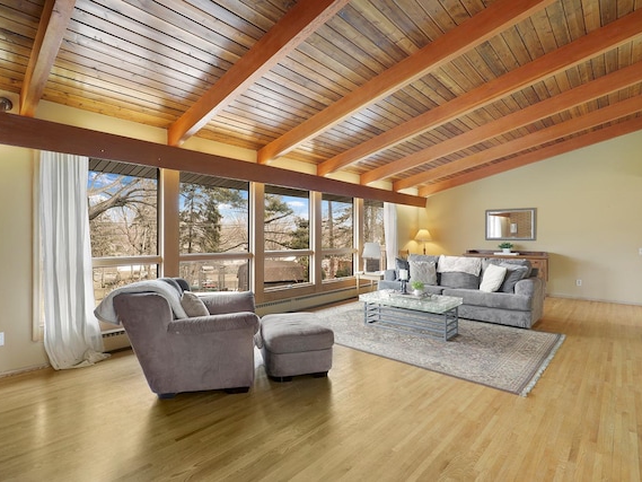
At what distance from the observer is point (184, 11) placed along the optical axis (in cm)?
247

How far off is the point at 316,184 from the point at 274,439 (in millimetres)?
4219

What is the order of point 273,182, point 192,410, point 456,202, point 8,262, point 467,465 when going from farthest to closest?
point 456,202
point 273,182
point 8,262
point 192,410
point 467,465

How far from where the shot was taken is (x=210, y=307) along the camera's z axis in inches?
133

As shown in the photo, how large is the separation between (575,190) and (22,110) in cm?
827

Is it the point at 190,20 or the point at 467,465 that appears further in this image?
the point at 190,20

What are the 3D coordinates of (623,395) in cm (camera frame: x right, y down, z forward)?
(234, 119, 264)

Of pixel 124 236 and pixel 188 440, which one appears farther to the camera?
pixel 124 236

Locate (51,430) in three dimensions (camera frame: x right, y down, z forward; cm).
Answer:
(-172, 121, 225)

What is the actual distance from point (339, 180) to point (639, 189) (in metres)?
5.27

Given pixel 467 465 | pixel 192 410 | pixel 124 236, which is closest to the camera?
pixel 467 465

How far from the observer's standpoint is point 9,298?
318cm

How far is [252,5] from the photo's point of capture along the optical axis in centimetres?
250

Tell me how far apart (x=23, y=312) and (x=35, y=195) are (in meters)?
1.07

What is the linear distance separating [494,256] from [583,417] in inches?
200

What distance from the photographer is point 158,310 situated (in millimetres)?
2559

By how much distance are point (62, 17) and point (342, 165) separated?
3.98 meters

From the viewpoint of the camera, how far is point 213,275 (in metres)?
4.73

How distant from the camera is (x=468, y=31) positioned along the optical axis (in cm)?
290

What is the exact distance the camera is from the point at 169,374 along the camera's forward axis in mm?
2629

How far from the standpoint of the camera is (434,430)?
2196mm

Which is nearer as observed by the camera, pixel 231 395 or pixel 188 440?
pixel 188 440

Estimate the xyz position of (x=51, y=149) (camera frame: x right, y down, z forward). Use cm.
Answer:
(-241, -82, 316)
